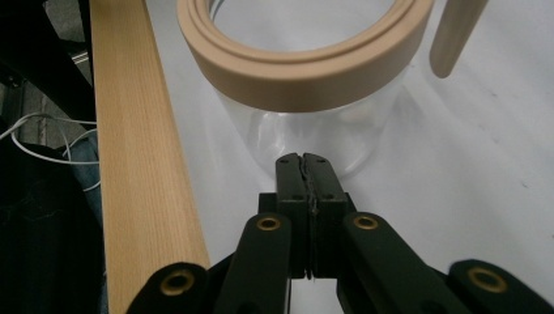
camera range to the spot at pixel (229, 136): 18 centimetres.
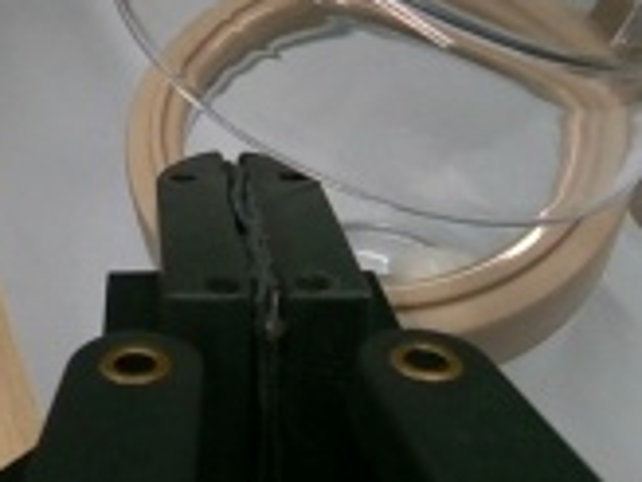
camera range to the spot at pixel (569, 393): 21 centimetres.
